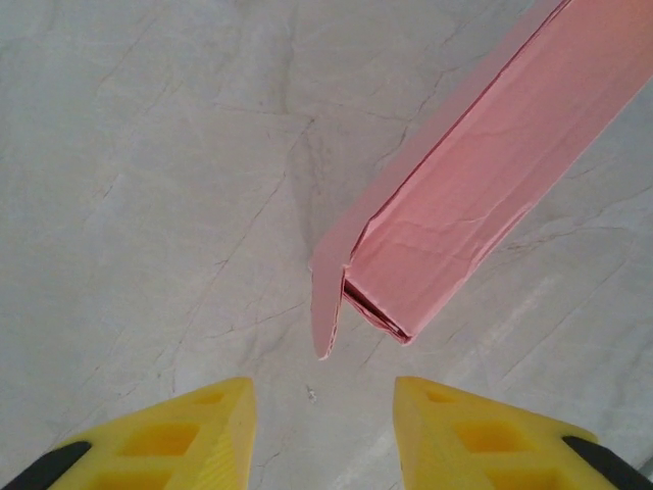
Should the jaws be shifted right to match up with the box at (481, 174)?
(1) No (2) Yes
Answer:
(2)
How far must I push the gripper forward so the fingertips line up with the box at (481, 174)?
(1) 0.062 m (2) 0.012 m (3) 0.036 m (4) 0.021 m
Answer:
(1)
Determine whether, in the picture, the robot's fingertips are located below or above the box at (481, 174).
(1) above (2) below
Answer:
(2)
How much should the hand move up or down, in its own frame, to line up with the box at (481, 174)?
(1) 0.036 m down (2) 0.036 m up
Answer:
(2)
